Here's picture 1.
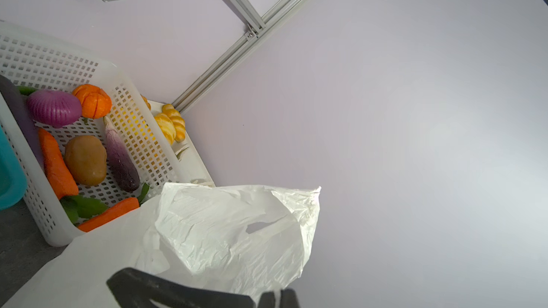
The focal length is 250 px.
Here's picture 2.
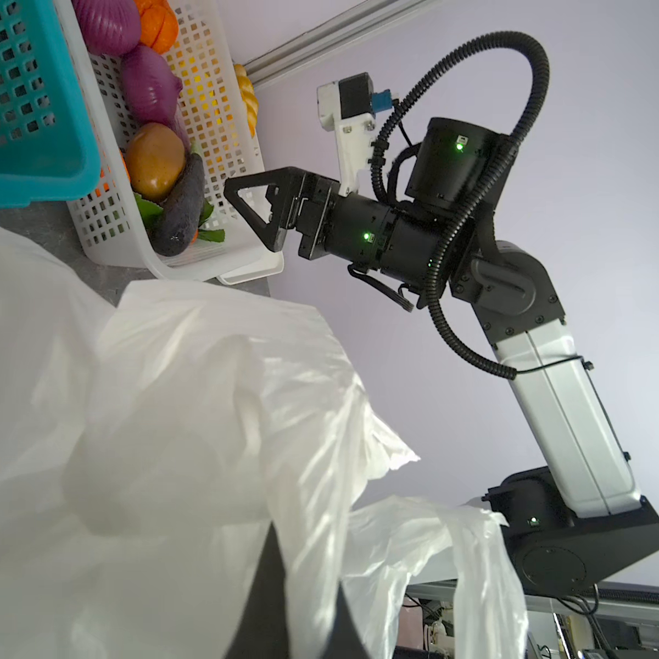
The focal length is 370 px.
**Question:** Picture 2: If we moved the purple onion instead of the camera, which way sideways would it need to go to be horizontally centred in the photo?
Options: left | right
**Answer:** right

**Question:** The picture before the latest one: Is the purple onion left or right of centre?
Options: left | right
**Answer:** left

